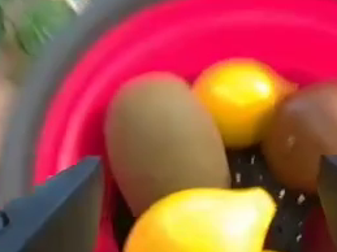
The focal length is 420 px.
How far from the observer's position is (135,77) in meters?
0.200

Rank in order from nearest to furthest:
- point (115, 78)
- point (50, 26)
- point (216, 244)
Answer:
1. point (216, 244)
2. point (115, 78)
3. point (50, 26)

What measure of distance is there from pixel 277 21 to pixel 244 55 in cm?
2.4

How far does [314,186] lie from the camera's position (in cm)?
17.2

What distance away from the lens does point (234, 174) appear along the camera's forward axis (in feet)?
0.663

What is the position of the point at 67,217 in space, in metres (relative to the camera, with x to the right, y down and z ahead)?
(-0.019, 0.017, 0.080)

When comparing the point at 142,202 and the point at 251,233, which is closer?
the point at 251,233

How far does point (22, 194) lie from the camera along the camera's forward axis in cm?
14.2

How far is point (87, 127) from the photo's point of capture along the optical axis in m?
0.185

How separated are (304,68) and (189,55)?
0.193ft

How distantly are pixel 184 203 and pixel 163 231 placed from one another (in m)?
0.012

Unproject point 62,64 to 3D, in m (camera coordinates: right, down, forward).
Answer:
(-0.042, -0.025, 0.167)

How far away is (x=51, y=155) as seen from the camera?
16.5cm

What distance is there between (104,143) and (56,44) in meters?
0.050

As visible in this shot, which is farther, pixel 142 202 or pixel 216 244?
pixel 142 202

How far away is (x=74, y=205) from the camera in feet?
0.276

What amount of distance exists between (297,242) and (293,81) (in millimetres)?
80

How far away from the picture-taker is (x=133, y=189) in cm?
17.2

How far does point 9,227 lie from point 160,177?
99 millimetres

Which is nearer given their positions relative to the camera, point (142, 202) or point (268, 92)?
point (142, 202)

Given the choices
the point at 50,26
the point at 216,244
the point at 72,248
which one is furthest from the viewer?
the point at 50,26

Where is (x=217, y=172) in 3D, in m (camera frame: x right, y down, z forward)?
(0.020, 0.018, 0.171)

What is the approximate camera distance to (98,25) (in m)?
0.176
